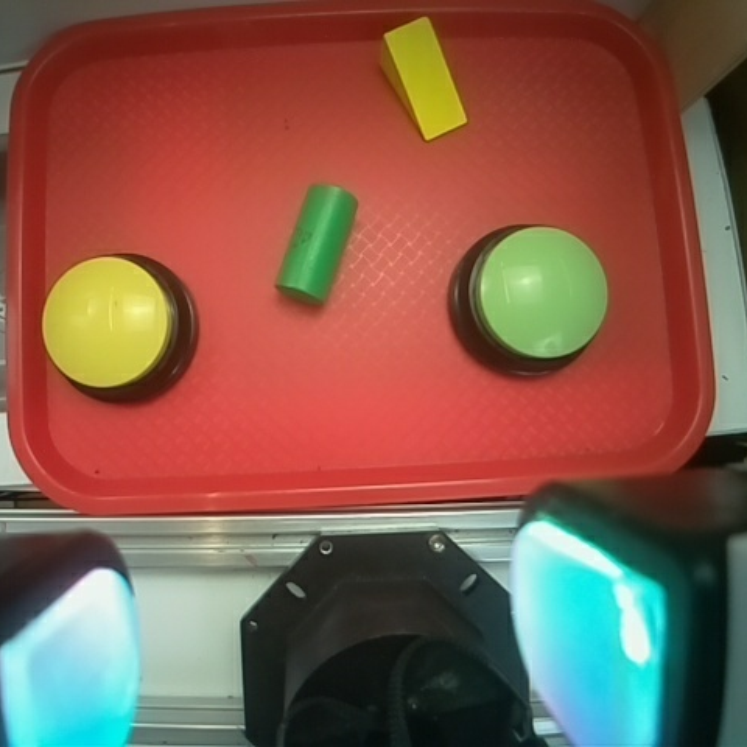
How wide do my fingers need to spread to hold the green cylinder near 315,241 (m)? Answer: Approximately 0.029 m
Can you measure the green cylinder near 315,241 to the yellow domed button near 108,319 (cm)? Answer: Approximately 11.6 cm
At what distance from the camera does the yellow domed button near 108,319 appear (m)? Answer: Approximately 0.264 m
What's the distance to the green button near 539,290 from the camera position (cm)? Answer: Approximately 26.7 cm
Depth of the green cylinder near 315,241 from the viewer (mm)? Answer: Approximately 277 mm
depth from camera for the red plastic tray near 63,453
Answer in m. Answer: Approximately 0.291 m
